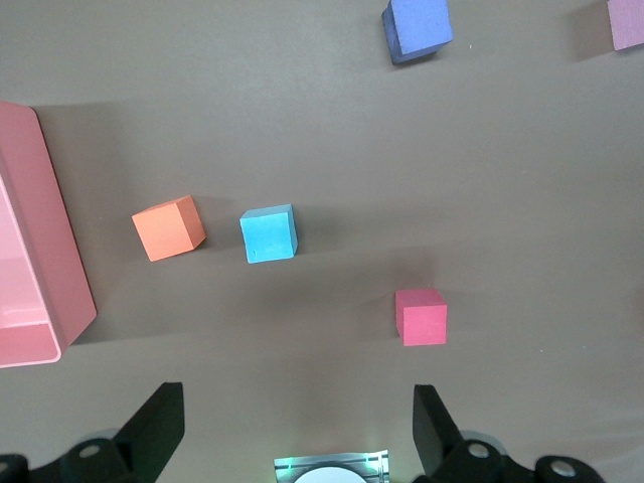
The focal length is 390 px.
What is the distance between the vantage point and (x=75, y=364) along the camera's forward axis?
0.605 metres

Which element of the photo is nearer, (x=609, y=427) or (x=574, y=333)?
(x=574, y=333)

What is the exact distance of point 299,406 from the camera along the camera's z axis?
2.077ft

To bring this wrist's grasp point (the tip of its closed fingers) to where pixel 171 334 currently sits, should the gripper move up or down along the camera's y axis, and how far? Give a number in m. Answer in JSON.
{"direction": "down", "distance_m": 0.073}

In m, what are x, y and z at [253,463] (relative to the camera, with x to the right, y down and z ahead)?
(-0.124, 0.373, 0.665)

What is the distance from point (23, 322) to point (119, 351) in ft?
0.466

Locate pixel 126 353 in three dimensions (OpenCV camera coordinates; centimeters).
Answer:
(-30.8, 16.7, 60.0)

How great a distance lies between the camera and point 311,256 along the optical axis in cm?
56.1

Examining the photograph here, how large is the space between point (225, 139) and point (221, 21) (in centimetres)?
14.0

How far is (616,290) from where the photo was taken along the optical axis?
23.00 inches

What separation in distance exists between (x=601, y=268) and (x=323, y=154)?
0.443 m

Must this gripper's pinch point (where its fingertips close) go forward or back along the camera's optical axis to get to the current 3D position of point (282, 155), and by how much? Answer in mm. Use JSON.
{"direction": "forward", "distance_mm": 356}

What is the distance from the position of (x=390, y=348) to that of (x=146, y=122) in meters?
0.475

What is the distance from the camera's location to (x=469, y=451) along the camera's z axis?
10.4 centimetres

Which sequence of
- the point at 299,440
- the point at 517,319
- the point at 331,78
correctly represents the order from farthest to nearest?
the point at 299,440
the point at 517,319
the point at 331,78

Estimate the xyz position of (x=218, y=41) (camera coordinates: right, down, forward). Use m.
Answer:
(-0.132, -0.253, 0.480)

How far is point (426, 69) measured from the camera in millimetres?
493

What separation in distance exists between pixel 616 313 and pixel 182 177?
674 millimetres

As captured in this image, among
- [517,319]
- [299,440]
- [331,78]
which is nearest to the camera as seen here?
[331,78]

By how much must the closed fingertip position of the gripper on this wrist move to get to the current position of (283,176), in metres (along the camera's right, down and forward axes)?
(-0.046, -0.156, 0.364)

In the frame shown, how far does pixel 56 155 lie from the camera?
515mm

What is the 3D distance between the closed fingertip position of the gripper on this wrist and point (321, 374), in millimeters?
475

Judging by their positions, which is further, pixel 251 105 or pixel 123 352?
pixel 123 352

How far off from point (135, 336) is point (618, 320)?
0.745m

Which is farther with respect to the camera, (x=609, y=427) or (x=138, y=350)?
(x=609, y=427)

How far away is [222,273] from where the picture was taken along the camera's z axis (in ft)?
1.857

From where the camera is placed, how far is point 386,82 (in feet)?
1.629
